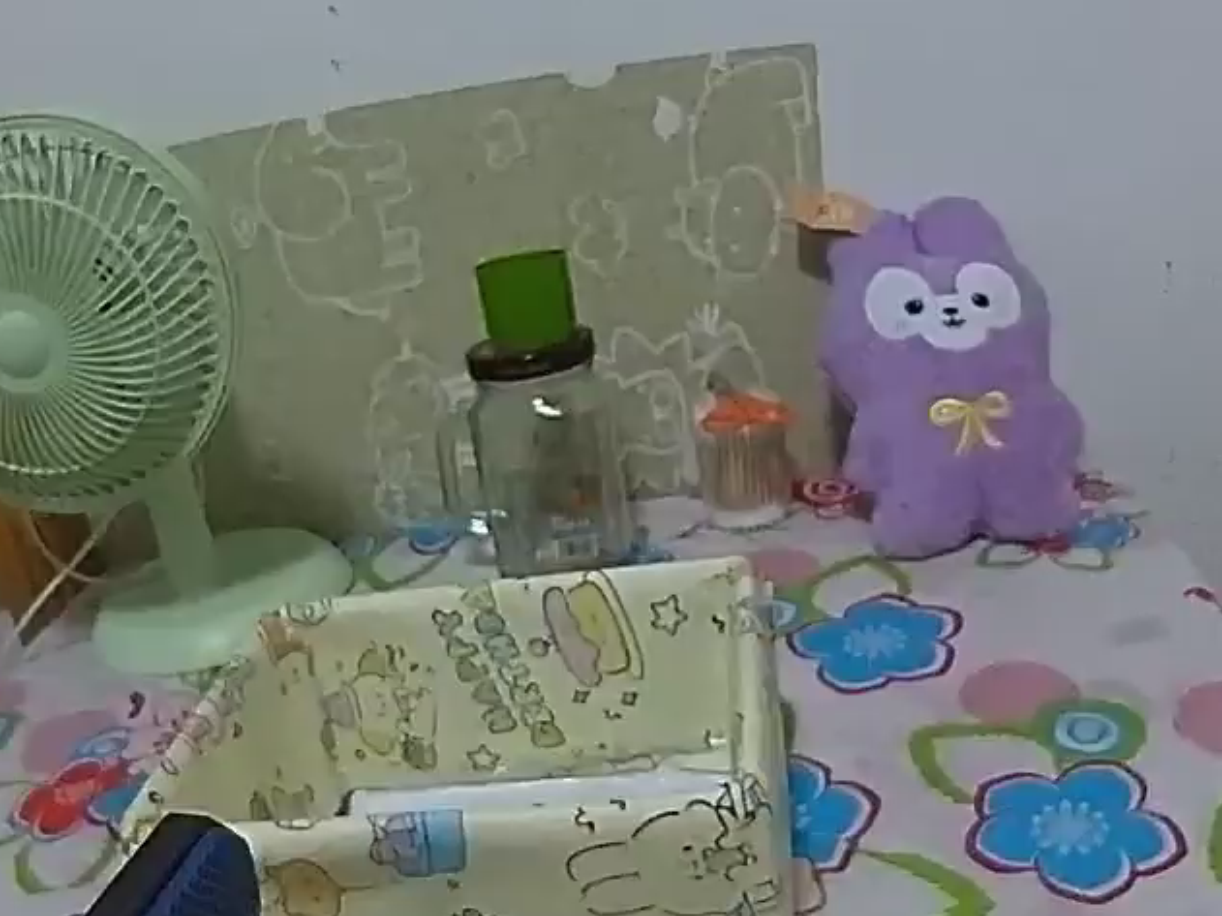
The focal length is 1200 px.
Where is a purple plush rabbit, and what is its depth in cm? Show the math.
Location: (934, 328)
Edge pixels: (845, 398), (1048, 357)
Apparent size = sqrt((1048 - 845)^2 + (398 - 357)^2) = 207 px
Actual size ≈ 11.8 cm
Depth = focal length * actual size / apparent size = 1200 * 11.8 / 207 = 68.4 cm
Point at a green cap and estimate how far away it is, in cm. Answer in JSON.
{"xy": [525, 293], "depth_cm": 61.5}
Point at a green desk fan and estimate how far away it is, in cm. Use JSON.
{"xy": [53, 268], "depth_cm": 49.8}
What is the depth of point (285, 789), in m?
0.41
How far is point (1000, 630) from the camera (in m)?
0.56
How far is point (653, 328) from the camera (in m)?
0.76
